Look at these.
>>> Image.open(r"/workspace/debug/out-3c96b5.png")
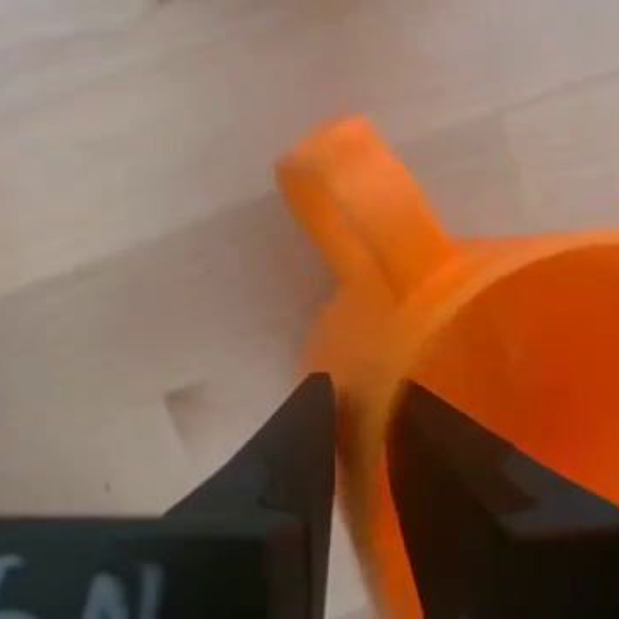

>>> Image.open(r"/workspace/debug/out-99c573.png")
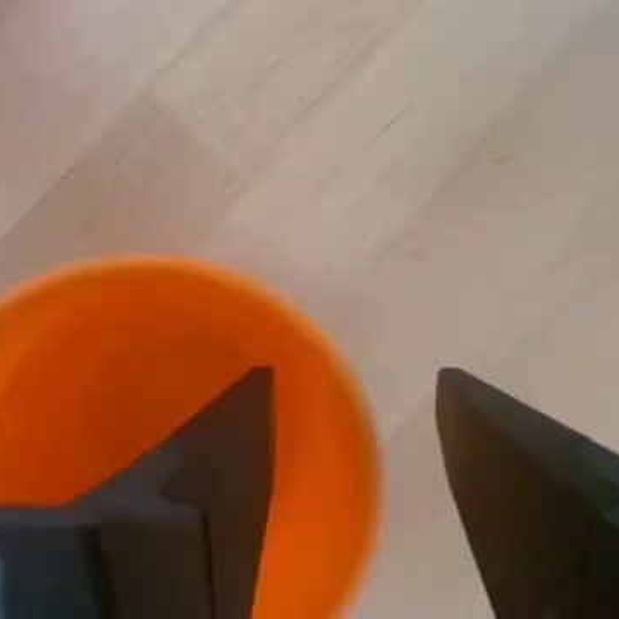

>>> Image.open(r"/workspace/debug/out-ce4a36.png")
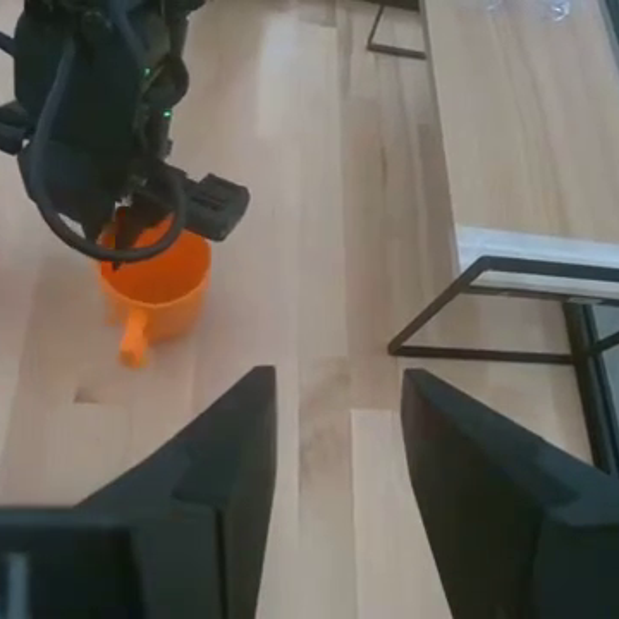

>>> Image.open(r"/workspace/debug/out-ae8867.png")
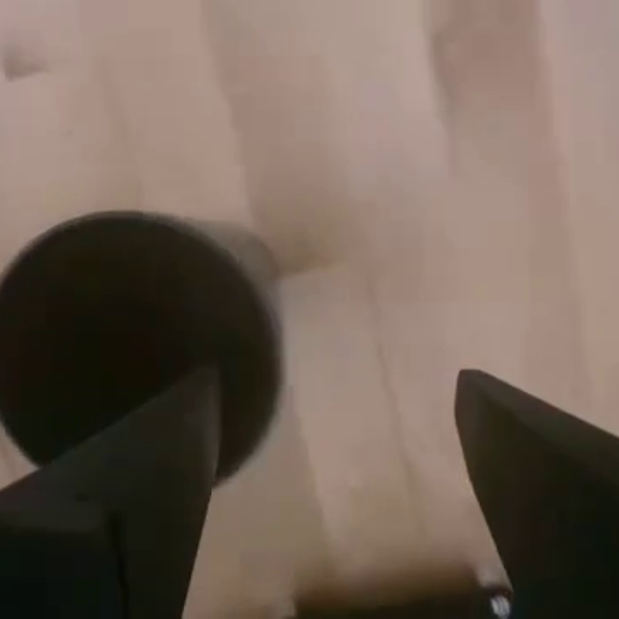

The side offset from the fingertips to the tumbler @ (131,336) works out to 5.0 centimeters left.
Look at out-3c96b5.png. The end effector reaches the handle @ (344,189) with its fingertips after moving 0.1 centimeters left, 3.9 centimeters up and 1.5 centimeters forward.
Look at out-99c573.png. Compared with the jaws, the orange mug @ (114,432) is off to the left.
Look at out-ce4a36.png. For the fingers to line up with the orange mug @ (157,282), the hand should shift 12.5 centimeters left.
